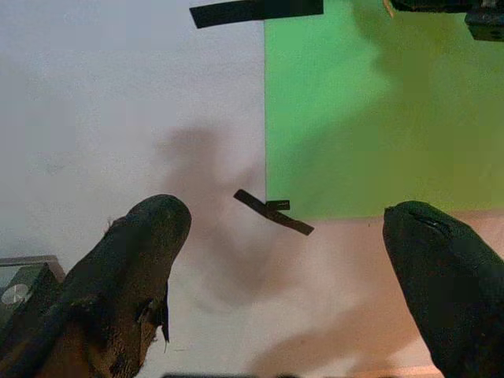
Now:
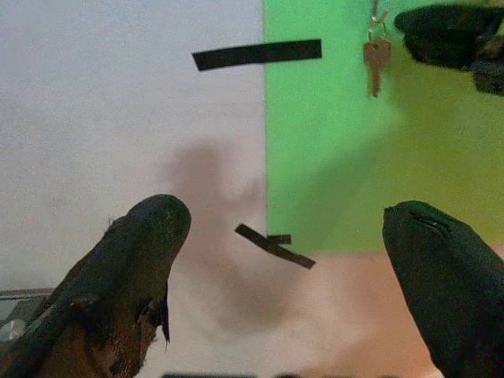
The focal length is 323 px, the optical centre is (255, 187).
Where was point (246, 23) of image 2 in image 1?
out of view
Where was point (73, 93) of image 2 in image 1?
[67, 51]
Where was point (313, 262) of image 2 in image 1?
[312, 228]
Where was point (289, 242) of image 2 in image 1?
[288, 208]
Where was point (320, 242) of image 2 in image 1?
[318, 207]
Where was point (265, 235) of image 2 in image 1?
[264, 201]
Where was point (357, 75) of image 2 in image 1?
[356, 33]
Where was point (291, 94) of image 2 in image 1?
[291, 52]
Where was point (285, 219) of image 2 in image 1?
[283, 184]
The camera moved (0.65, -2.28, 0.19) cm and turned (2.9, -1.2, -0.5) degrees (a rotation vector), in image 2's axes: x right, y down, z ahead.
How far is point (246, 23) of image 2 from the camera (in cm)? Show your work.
Match in image 1: out of view, so can't triangulate
Depth ≈ 28.1 cm
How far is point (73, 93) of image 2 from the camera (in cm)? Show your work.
Match in image 1: (67, 51)
Lens distortion: small
With the camera's turn undone = (67, 51) rotated by (-2.9, 1.2, 0.5) degrees = (81, 70)
Shift in y = 70 - 93 = -23 px
Pixels from centre = 70 - 187 = -117 px
Depth = (focal length * move down - pixels from centre * move ahead) / shift = (323 * (-2.28) - (-117) * 0.19) / (-23) = (-736.44 - (-22.23)) / (-23) = -714.21 / (-23) = 31.1 cm
